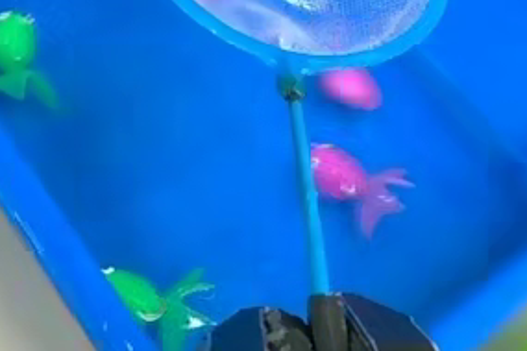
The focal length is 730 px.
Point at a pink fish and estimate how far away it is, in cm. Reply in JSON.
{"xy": [339, 176], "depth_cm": 25.4}
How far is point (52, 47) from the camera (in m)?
0.25
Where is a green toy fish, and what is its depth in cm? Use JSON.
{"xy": [174, 316], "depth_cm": 22.4}
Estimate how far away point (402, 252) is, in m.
0.26
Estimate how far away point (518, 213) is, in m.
0.27
